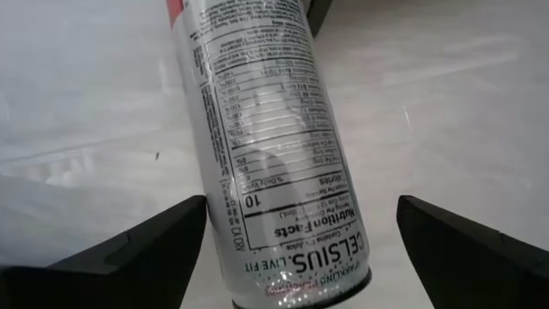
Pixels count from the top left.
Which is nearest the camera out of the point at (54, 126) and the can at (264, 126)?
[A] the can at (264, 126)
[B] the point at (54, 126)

[A]

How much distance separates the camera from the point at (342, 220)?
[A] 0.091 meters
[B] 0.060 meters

[A]

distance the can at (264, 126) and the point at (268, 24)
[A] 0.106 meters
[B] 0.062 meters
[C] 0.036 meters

[C]

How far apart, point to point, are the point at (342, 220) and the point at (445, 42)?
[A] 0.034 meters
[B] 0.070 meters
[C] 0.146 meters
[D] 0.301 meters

[C]

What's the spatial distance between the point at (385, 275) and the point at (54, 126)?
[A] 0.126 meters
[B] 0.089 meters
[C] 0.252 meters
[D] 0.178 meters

[D]

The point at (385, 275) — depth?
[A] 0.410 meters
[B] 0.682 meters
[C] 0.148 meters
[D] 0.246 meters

[C]

